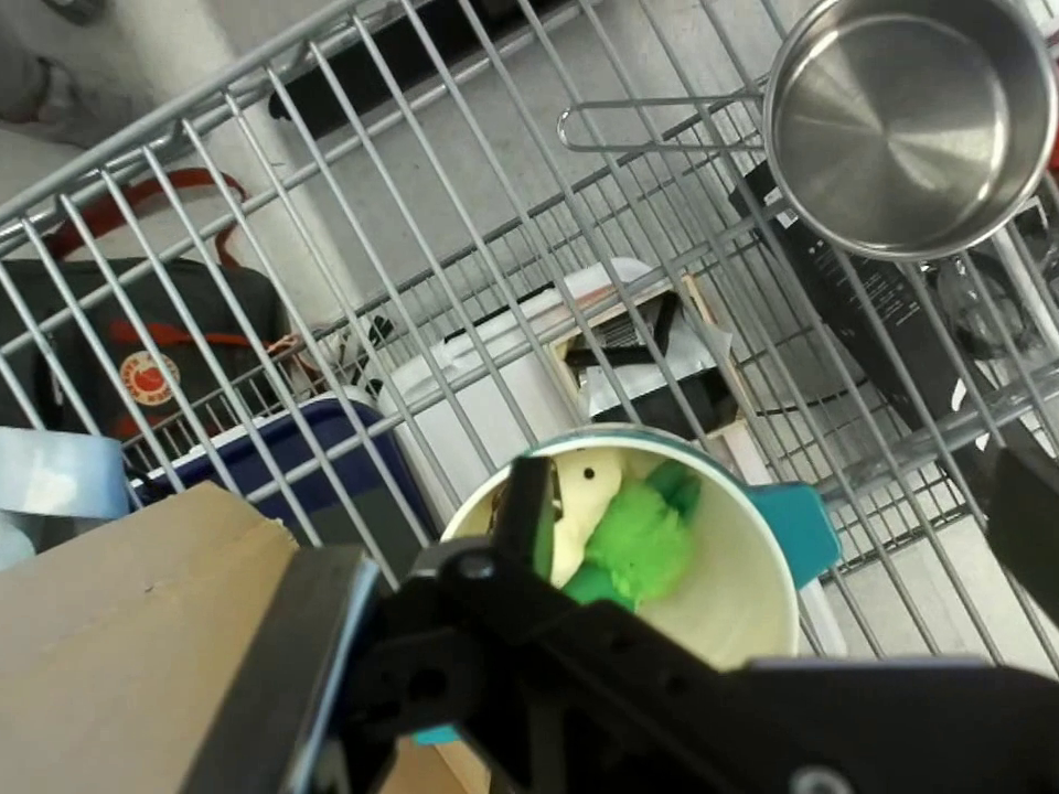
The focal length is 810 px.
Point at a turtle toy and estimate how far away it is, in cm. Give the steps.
Pixel: (640, 539)
Endpoints: (601, 516), (687, 566)
Apparent size = √((687 − 601)² + (566 − 516)²) = 99 px
True size ≈ 3.6 cm
Distance from the camera = focal length × true size ÷ apparent size = 810 × 3.6 ÷ 99 = 29.5 cm
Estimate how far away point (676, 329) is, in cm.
69.0
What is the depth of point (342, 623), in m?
0.101
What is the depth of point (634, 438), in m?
0.265
